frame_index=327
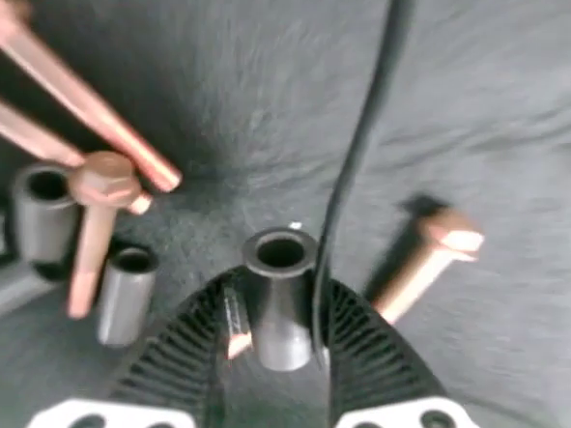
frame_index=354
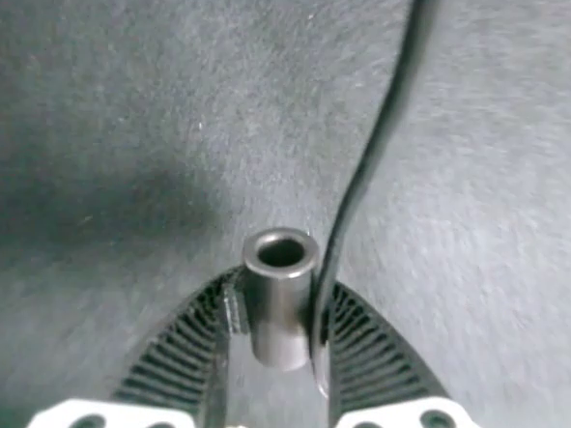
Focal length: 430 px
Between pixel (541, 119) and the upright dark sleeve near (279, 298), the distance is 13.6 cm.
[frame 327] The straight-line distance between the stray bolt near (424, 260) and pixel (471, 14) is 8.4 cm.
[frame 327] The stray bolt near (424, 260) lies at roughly 16.3 cm from the camera.
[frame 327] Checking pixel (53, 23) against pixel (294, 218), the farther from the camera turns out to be pixel (294, 218).
